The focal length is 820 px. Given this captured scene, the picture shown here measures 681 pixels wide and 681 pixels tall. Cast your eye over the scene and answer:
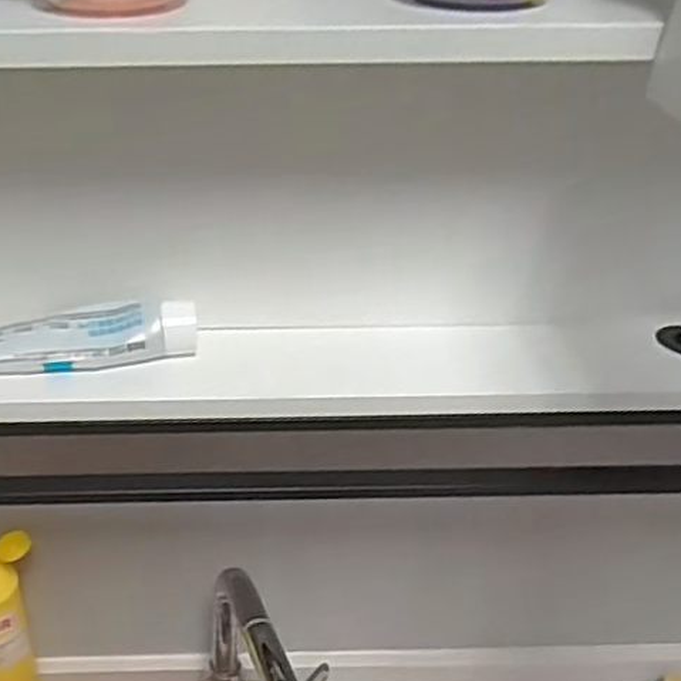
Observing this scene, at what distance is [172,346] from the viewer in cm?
51.2

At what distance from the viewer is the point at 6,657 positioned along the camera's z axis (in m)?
0.609

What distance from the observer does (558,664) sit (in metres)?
0.841

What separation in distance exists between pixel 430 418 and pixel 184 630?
52.8cm

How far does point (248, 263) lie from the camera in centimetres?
67.9

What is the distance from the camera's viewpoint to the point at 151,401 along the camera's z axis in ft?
1.650

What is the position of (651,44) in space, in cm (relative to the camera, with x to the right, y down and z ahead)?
(13.4, -12.6, 43.8)

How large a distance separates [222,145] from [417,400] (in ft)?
0.862

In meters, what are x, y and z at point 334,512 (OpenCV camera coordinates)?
(-0.010, 0.206, 0.952)

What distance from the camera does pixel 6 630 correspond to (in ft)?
1.948

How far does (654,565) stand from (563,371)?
43.9 cm

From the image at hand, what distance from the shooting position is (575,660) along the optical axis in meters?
0.843

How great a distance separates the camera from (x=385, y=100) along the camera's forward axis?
63.9cm

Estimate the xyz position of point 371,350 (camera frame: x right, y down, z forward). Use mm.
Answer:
(16, 12, 561)

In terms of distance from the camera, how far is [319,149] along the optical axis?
65.9cm
